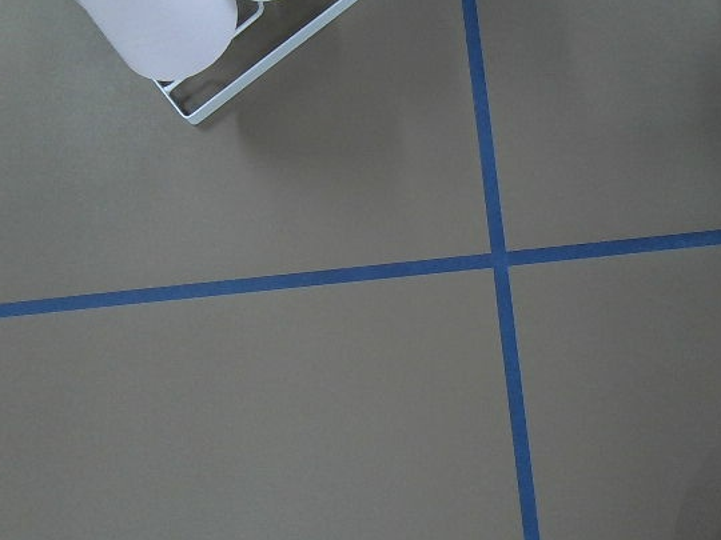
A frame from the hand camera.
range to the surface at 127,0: 318 mm
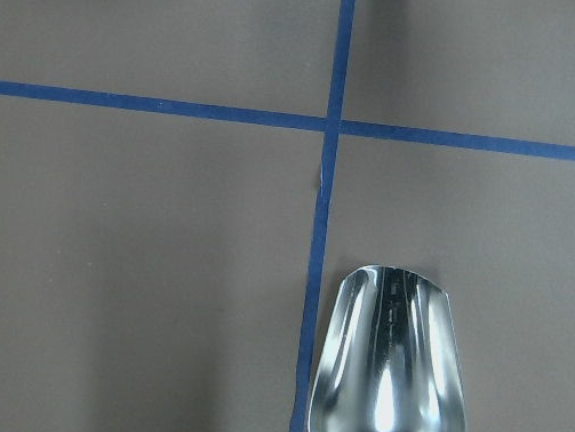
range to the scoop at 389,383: 347 mm
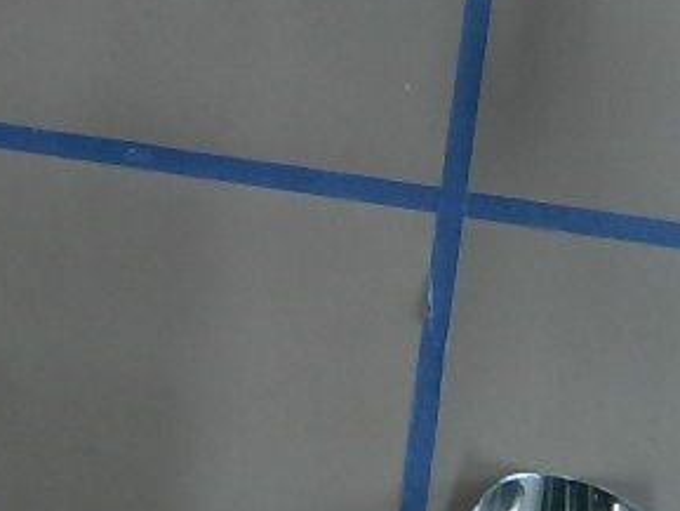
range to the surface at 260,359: 406 mm
